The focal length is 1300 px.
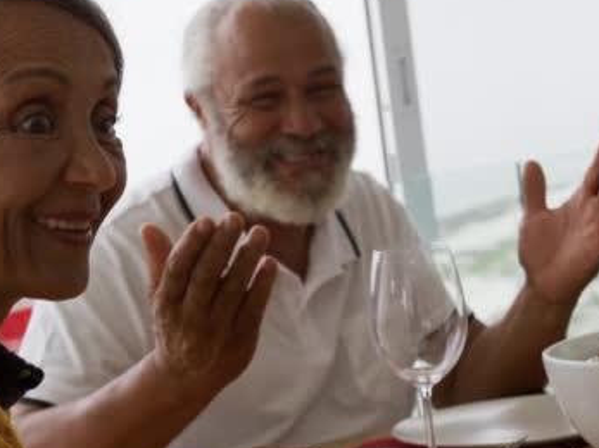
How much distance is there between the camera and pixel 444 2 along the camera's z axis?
3636 mm

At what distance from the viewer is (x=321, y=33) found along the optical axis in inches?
84.5

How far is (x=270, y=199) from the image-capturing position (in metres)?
2.08

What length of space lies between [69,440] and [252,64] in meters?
0.74

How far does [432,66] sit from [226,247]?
2.32 metres

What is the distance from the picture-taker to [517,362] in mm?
1859

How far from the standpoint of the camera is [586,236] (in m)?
1.78

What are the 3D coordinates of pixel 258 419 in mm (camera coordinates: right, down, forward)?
(-62, 293, 1945)

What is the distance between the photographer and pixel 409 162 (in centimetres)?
364

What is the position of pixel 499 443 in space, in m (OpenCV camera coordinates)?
(0.21, 0.23, 1.34)

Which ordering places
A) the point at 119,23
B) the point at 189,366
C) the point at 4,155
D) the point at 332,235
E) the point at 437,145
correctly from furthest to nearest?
the point at 437,145 → the point at 119,23 → the point at 332,235 → the point at 189,366 → the point at 4,155

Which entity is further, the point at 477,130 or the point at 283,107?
the point at 477,130

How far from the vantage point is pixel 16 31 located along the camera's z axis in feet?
3.67

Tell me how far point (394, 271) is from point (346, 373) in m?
0.75

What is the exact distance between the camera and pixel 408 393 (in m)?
2.04

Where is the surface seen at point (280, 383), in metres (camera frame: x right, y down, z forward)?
(-0.03, 0.24, 1.96)

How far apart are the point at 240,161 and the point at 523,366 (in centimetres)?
59

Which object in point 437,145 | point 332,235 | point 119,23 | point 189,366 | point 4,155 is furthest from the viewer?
point 437,145

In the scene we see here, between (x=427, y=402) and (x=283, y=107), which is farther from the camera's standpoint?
(x=283, y=107)

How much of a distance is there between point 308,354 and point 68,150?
89 cm

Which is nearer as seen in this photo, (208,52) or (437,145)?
(208,52)

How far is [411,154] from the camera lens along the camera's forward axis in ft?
11.9

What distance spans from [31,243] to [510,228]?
2.61 m
